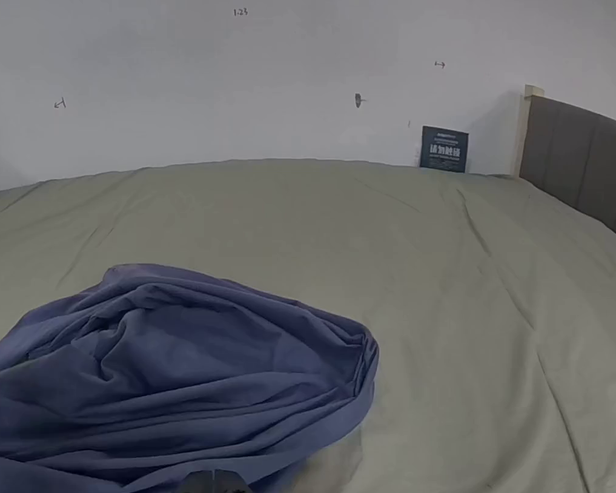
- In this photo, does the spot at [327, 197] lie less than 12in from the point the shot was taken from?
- no
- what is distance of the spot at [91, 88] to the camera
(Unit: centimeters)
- ~93.6cm
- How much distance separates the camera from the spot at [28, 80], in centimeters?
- ~86.9cm
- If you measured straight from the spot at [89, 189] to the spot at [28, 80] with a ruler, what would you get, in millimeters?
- ~609mm
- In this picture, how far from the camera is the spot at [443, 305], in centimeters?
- ~39.5cm
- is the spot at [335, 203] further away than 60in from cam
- no
